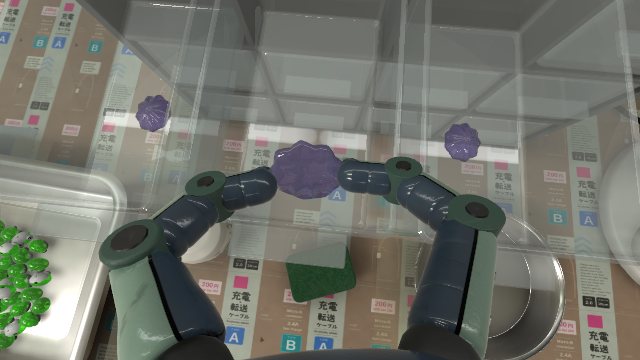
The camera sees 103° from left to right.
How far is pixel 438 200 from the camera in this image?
0.064 meters

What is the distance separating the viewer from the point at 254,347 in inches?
11.31

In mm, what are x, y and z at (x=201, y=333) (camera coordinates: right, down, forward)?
(-21, 27, 45)

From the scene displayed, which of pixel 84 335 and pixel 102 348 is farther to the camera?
pixel 102 348

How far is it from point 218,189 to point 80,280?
35.7 centimetres

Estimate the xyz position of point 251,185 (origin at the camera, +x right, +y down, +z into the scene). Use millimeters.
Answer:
(-20, 2, 74)

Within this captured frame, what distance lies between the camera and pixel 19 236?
0.294 m

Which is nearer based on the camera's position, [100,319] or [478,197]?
[478,197]

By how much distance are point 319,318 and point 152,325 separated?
0.939 ft

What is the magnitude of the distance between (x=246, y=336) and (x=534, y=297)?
319 mm

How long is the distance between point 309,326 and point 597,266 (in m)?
0.342

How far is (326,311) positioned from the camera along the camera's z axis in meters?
0.293

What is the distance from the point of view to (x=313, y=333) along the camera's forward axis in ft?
0.949

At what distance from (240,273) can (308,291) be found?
3.43 inches

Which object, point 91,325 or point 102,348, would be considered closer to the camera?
point 91,325

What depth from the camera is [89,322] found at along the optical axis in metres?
0.253

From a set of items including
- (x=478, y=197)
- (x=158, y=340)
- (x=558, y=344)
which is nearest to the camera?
(x=158, y=340)

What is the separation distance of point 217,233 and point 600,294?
0.431 metres

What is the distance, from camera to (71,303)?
11.58 inches

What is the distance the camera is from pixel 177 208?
0.213 feet

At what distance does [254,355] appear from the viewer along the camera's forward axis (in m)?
0.286

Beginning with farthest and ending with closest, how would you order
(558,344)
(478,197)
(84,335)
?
(558,344)
(84,335)
(478,197)

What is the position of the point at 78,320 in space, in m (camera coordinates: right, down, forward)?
(-0.274, 0.159, 0.291)
